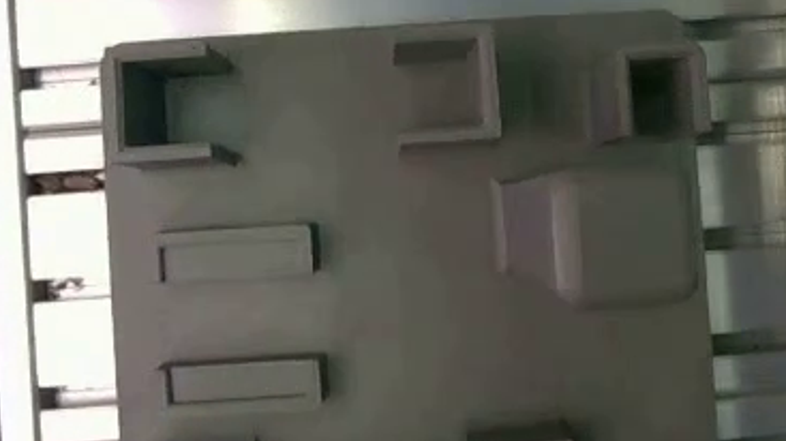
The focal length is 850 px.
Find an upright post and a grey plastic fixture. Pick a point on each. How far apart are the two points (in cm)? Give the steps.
Upright post: at (592, 227), depth ≈ 17.2 cm
Grey plastic fixture: at (356, 195), depth ≈ 30.9 cm
Gap across the image ≈ 5.4 cm
Depth gap = 30.9 − 17.2 = 13.7 cm
Distance = √(gap across the image² + depth gap²) = √(5.4² + 13.7²) = 14.7 cm
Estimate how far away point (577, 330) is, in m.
0.310
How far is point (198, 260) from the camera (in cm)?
29.9
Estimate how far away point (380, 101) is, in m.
0.310
